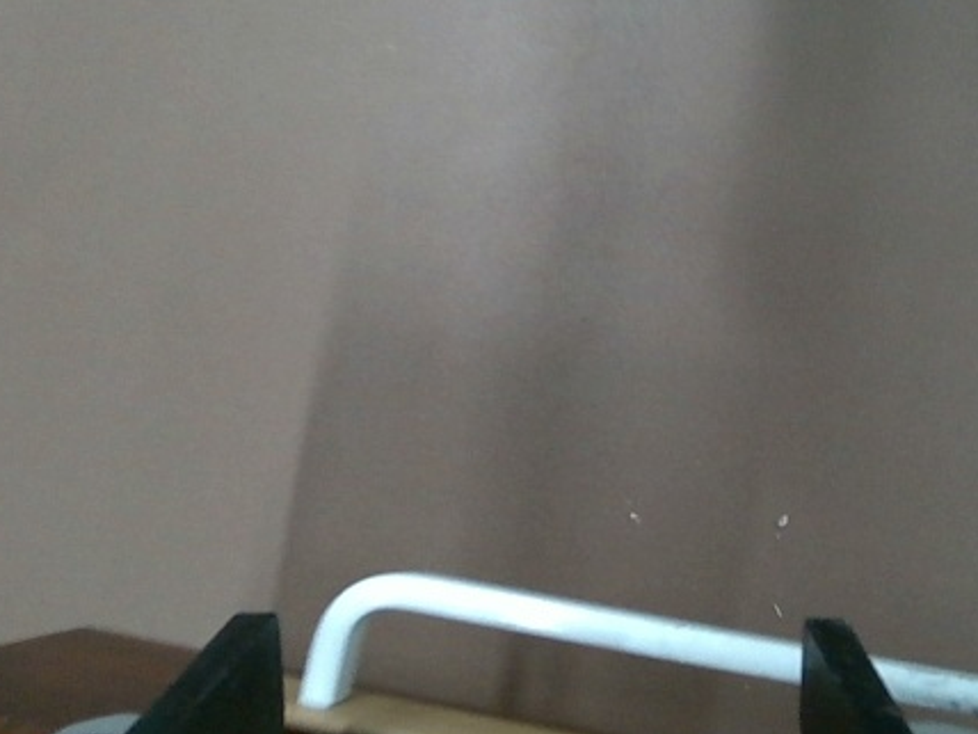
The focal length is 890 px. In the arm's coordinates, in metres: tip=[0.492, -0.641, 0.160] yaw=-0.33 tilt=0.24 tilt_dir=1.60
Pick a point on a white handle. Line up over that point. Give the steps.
White handle: at (449, 597)
Going straight down, the gripper lands at: (611, 557)
Gap right in the image ≈ -0.041 m
Gap up in the image ≈ -0.003 m
Image right, in the arm's axes = (cos(yaw), sin(yaw)) = (cos(-0.33), sin(-0.33)) = (0.946, -0.324)
Image up, in the arm's axes = (-sin(yaw), cos(yaw)) = (0.324, 0.946)
Move = gap right * image right + gap up * image up = -0.041 * (0.946, -0.324) + (-0.003) * (0.324, 0.946) = (-0.040, 0.010) m
Target = tip + move = (0.492, -0.641) + (-0.040, 0.010) = (0.452, -0.631) m
Distance to move = sqrt((-0.040)^2 + 0.010^2) = 0.041 m
Already lined up (within 0.02 m)? 0.041 >= 0.02, so no
